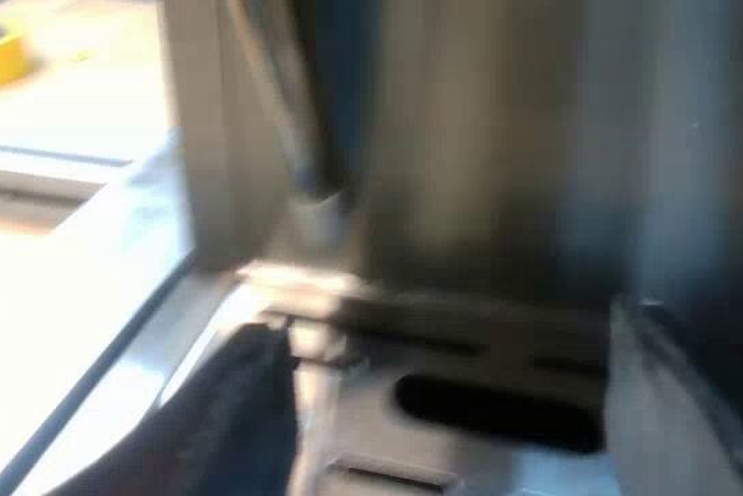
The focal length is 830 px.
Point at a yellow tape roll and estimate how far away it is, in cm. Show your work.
Position in the image: (4, 55)
Edge pixels: (11, 31), (11, 82)
Size in the image = 82 - 31 = 51 px
Physical size ≈ 3.0 cm
Depth = focal length · physical size / size in the image = 830 · 3.0 / 51 = 48.8 cm
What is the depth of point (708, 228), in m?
0.226
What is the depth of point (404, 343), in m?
0.232
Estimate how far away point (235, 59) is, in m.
0.239
